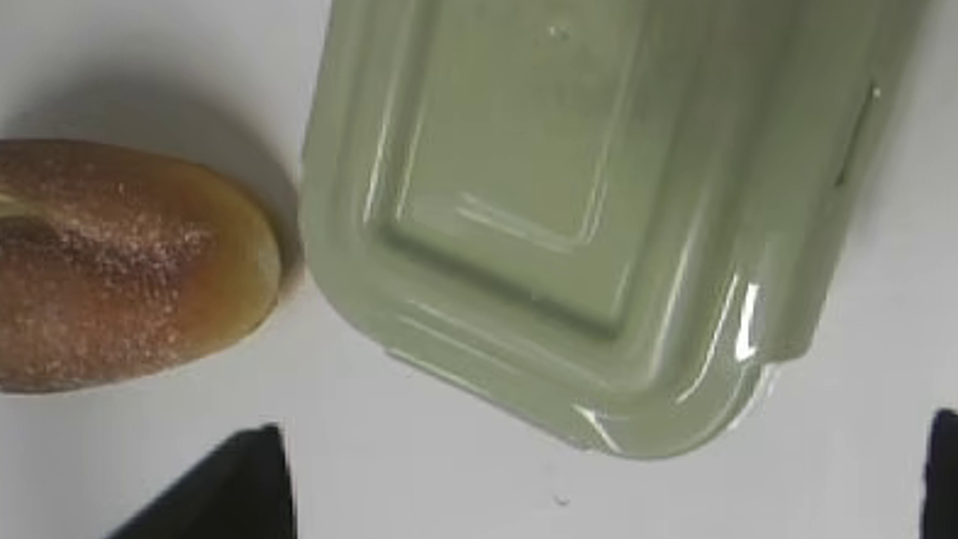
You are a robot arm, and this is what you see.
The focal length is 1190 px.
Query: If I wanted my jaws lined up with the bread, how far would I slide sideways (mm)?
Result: Roughly 120 mm left.
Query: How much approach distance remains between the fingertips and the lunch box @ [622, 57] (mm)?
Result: 94 mm forward.
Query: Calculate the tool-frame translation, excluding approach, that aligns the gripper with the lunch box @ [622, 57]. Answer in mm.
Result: It's 5 mm right and 21 mm up.
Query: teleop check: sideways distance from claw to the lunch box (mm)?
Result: 5 mm right, roughly.
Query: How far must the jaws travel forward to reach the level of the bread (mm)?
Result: Approx. 150 mm.
